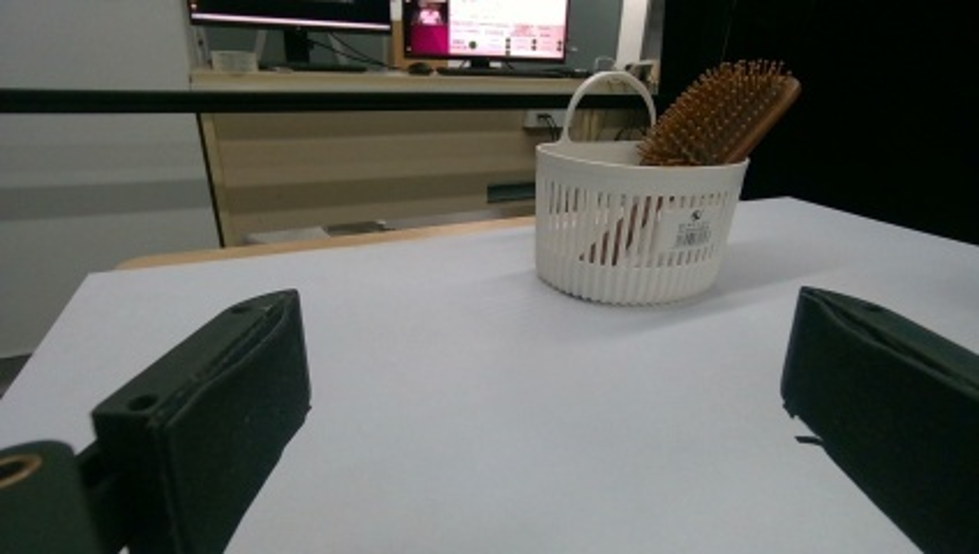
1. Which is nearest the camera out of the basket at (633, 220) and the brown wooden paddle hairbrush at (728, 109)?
Comparing the basket at (633, 220) with the brown wooden paddle hairbrush at (728, 109), the nearer to the camera is the basket.
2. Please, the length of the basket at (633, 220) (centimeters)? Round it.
The estimated length of the basket at (633, 220) is 14 centimeters.
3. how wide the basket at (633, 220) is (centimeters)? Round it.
The width of the basket at (633, 220) is 10 centimeters.
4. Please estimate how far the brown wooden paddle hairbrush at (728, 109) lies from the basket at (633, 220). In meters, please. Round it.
The segment joining the brown wooden paddle hairbrush at (728, 109) and the basket at (633, 220) has a length of 0.14 meters.
